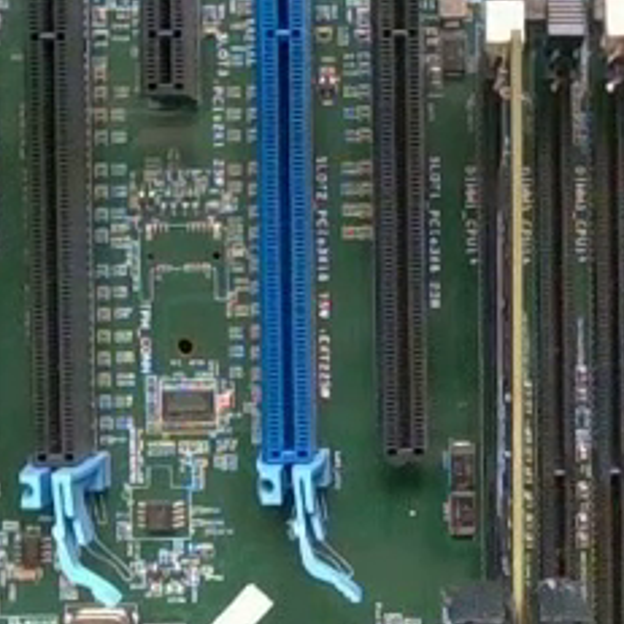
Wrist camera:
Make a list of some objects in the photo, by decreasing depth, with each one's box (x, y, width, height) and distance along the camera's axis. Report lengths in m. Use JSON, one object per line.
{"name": "black memory slot", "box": [478, 59, 33, 516], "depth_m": 0.197}
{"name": "black memory slot", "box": [532, 38, 49, 540], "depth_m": 0.191}

